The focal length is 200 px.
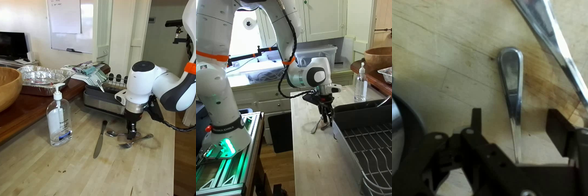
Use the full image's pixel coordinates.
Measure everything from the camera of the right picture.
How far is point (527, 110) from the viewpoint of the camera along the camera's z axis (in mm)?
172

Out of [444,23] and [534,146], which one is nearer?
[444,23]

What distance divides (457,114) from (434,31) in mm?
75

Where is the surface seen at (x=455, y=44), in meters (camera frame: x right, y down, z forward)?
(-0.028, -0.044, 0.162)

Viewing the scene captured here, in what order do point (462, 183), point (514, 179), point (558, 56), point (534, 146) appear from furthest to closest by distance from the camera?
point (462, 183) > point (534, 146) > point (558, 56) > point (514, 179)

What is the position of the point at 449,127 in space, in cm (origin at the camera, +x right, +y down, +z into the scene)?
(-3.9, 2.8, 18.9)

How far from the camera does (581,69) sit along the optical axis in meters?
0.15

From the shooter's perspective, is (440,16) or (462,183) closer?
(440,16)

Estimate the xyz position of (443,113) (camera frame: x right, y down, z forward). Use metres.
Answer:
(-0.043, 0.014, 0.185)

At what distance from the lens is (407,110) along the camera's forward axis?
0.13 meters

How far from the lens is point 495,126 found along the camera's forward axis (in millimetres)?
181

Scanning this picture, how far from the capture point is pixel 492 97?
173 mm

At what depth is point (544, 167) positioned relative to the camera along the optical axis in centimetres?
9.7

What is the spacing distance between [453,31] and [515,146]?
114 millimetres

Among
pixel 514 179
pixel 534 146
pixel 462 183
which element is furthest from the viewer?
pixel 462 183

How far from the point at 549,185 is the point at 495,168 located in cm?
2.4

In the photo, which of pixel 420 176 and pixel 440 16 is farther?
pixel 440 16

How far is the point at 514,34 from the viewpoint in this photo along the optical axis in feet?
0.50

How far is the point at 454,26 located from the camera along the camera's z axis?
157 millimetres

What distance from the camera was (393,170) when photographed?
0.13 metres

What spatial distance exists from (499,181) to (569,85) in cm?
11.1

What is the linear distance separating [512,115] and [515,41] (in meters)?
0.06
